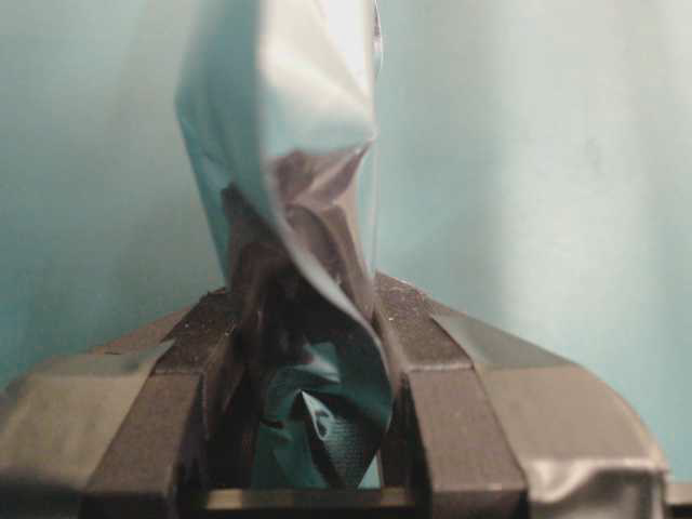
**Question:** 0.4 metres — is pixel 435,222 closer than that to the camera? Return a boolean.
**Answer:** true

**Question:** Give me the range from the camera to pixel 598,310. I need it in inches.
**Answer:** 6

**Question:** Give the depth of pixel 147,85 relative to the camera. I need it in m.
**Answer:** 0.18

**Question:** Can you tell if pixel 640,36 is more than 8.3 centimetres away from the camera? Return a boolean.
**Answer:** true

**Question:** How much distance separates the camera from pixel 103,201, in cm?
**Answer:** 16

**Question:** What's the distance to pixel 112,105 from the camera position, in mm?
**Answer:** 174

